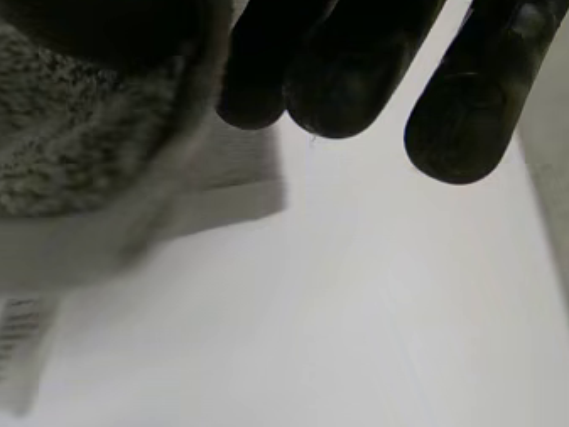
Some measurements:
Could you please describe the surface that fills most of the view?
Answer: It is a plain, smooth white surface.
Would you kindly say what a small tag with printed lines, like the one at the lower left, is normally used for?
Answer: Giving printed information about an item.
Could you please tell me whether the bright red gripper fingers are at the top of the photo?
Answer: The fingers are black, not red.
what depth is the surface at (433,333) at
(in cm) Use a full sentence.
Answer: Looking through the camera, the surface at (433,333) is about 47.2 centimetres away.
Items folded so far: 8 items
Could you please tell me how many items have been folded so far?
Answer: 8 items
